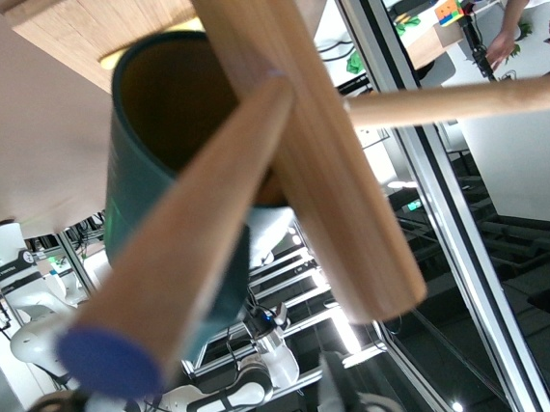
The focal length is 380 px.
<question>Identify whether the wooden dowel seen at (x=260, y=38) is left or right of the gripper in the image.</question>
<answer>right</answer>
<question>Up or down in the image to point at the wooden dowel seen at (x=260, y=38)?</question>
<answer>up</answer>
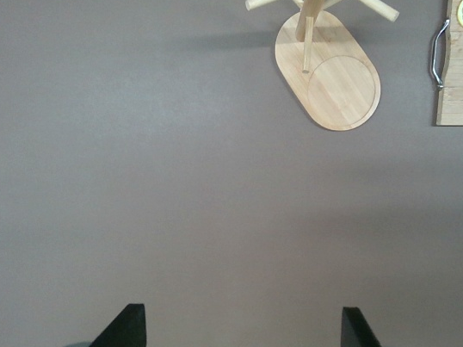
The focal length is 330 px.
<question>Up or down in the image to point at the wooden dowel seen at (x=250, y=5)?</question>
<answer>up</answer>
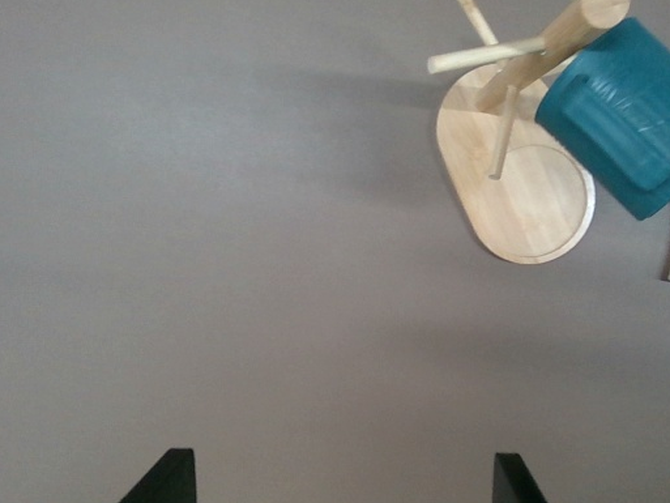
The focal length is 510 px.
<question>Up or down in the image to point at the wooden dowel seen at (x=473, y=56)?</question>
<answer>up</answer>
